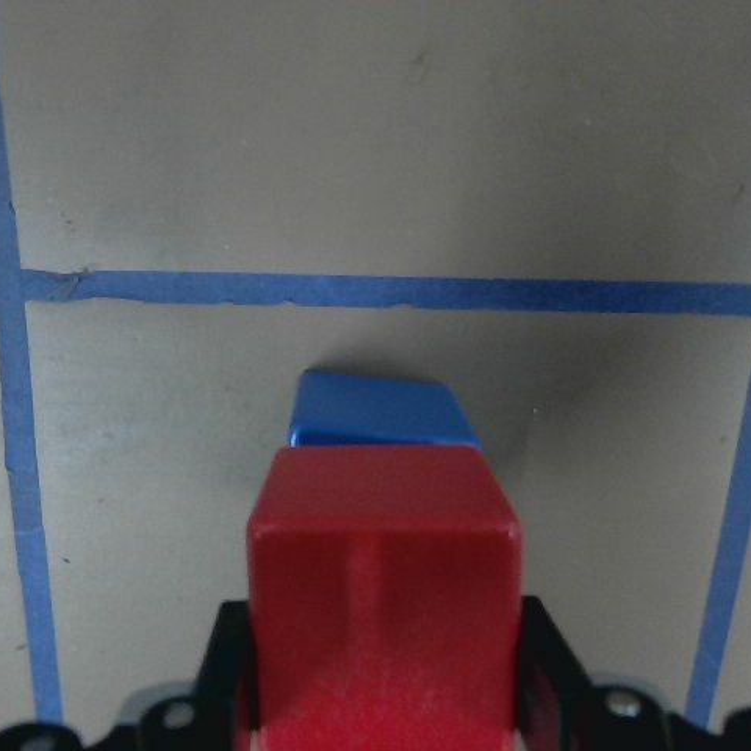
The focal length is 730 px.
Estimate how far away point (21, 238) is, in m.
0.221
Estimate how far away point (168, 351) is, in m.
0.230
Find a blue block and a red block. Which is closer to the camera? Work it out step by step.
Blue block: at (376, 410), depth ≈ 20.1 cm
Red block: at (382, 612), depth ≈ 13.6 cm
Compare the depths: 13.6 < 20.1
Answer: red block
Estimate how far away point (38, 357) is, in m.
0.231
